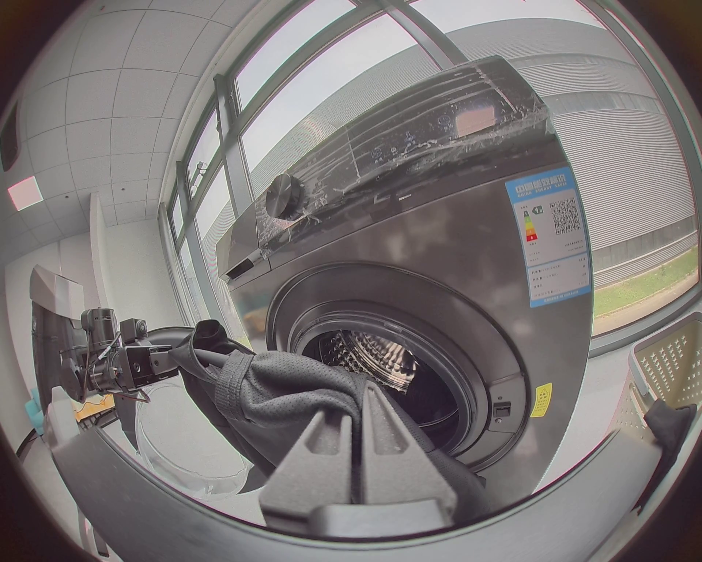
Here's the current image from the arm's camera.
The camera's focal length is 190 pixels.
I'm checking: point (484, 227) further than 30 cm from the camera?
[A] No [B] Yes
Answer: A
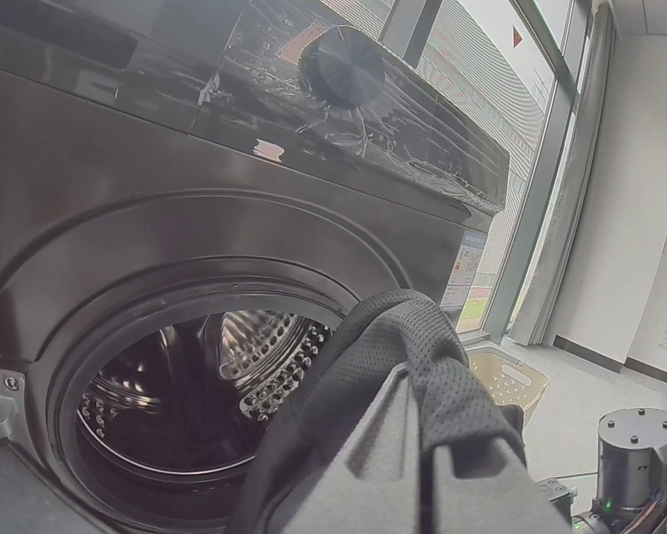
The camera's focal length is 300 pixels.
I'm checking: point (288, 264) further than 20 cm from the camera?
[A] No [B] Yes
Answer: B
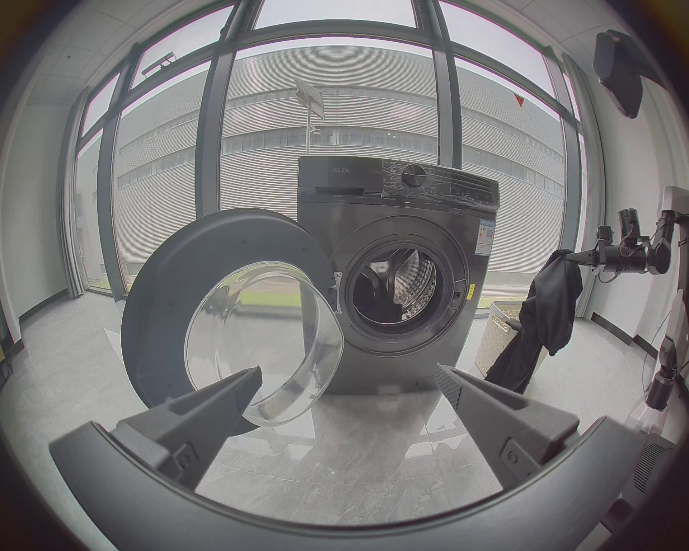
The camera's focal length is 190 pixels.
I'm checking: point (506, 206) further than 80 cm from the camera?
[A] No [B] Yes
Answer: B
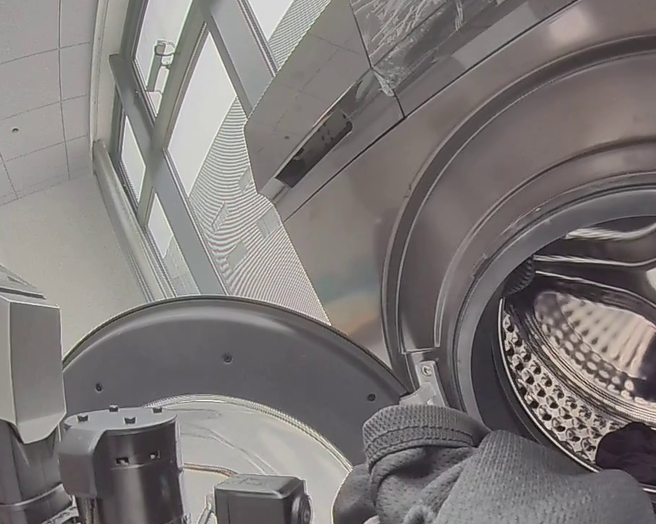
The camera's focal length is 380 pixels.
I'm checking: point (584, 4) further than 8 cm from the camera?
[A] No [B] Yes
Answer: B
